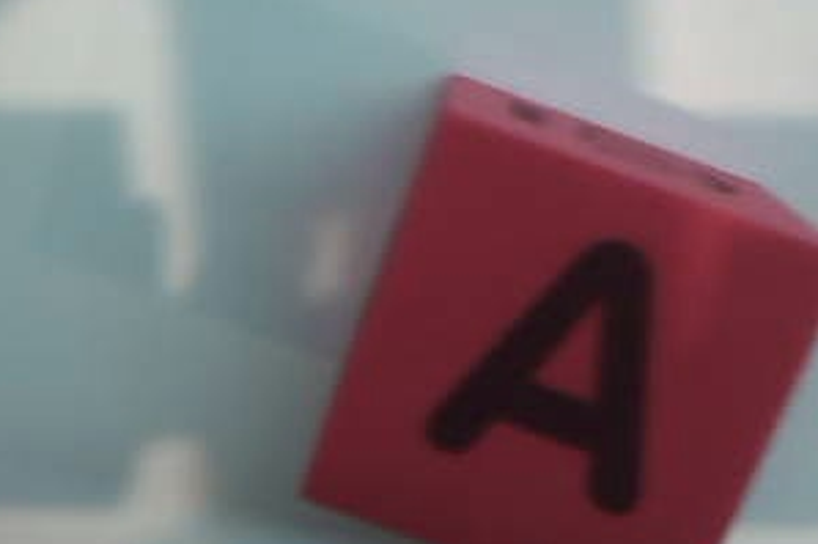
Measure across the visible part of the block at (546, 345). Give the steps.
Actual size: about 5.0 cm
Opposite edges: (377, 284), (771, 428)
Size in the image = sqrt((771 - 377)^2 + (428 - 284)^2) = 419 px
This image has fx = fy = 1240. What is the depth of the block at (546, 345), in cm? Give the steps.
Depth = focal length * actual size / size in the image = 1240 * 5.0 / 419 = 14.8 cm
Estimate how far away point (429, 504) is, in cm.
15.4
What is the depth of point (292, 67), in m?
0.195
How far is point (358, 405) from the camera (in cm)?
15.3
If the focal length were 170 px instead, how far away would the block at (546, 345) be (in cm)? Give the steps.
Depth = focal length * actual size / size in the image = 170 * 5.0 / 419 = 2.0 cm
